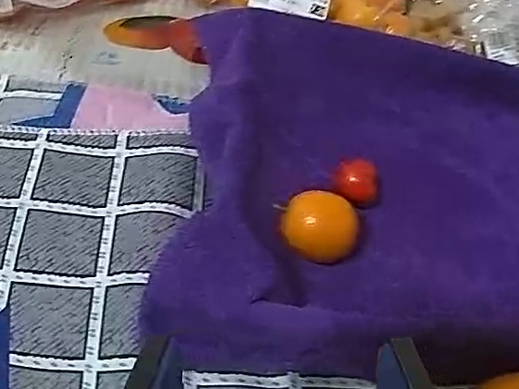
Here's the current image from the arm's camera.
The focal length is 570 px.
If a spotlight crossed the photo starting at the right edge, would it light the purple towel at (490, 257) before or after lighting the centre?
before
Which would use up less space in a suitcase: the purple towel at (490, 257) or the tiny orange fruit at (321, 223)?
the tiny orange fruit
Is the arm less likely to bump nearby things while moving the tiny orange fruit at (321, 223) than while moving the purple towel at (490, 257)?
yes
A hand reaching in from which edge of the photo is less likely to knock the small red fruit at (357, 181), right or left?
left
